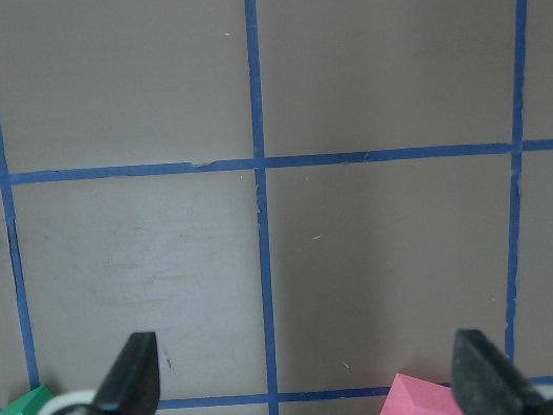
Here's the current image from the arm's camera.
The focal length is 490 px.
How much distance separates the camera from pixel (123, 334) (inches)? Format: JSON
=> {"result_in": 18.7}
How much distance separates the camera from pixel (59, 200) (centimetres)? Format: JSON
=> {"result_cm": 45.5}
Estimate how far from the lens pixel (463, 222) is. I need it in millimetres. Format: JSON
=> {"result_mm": 466}
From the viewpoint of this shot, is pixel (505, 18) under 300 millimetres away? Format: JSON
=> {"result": false}
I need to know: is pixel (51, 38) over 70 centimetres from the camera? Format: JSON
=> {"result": false}
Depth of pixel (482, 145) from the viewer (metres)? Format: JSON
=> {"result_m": 0.455}
